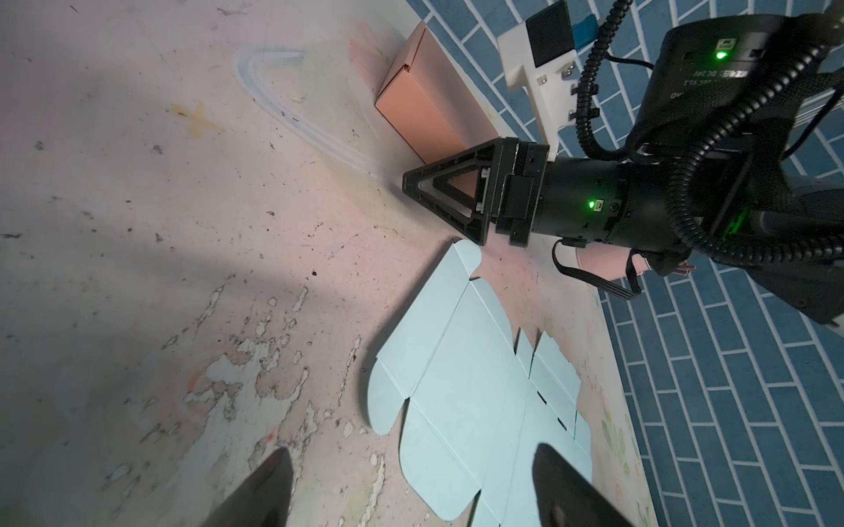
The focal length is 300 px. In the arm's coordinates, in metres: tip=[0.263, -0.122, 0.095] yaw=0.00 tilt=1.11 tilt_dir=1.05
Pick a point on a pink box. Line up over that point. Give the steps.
Pink box: at (426, 101)
Where the gripper would land: (284, 450)
Gap right in the picture ≈ 0.063 m
Gap up in the picture ≈ 0.260 m
Picture right, in the arm's axes = (cos(yaw), sin(yaw)) = (cos(0.00), sin(0.00)) = (1.000, 0.000)
Picture up, in the arm's axes = (-sin(yaw), cos(yaw)) = (0.000, 1.000)
Move = gap right · picture right + gap up · picture up = 0.063 · (1.000, 0.000) + 0.260 · (0.000, 1.000) = (0.063, 0.260) m
New position = tip + move = (0.263, -0.122) + (0.063, 0.260) = (0.326, 0.138) m
Distance to move = √(0.063² + 0.260²) = 0.268 m
Lined up before moving (within 0.02 m)? 0.268 ≥ 0.02, so no
